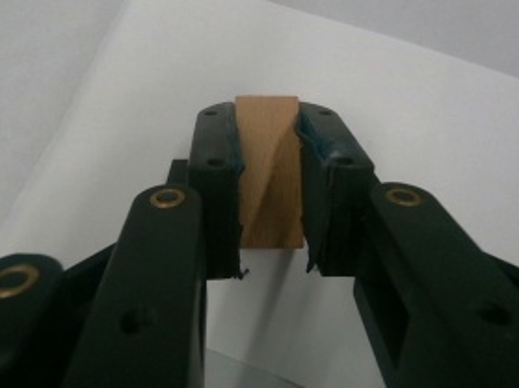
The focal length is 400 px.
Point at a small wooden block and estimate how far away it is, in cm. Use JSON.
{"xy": [270, 171], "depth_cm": 10.0}
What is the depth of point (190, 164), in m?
0.08
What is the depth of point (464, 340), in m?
0.05
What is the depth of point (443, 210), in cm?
7.4
